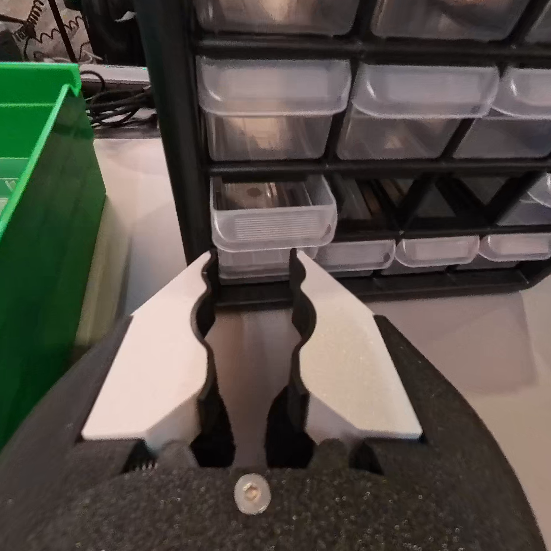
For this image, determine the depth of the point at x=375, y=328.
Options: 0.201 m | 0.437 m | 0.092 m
0.092 m
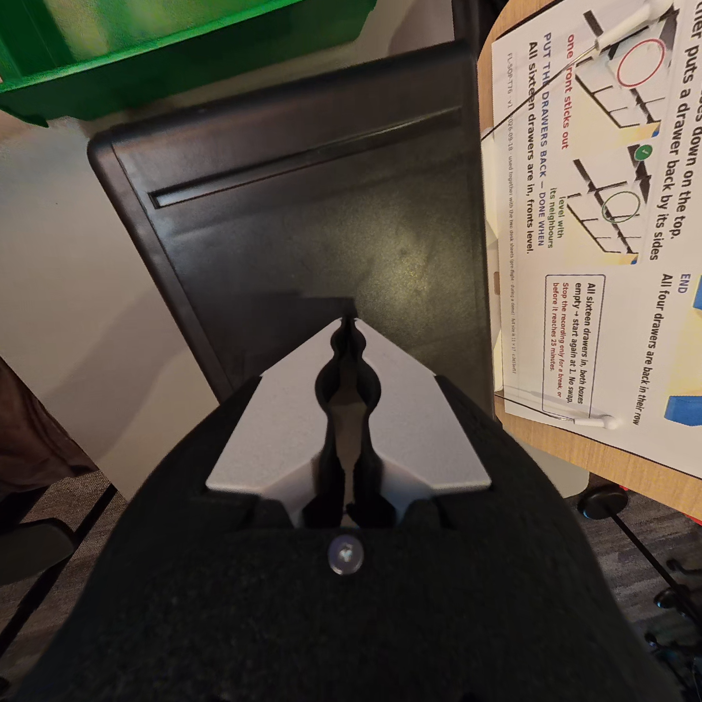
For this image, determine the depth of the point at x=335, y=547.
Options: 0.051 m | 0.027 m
0.051 m
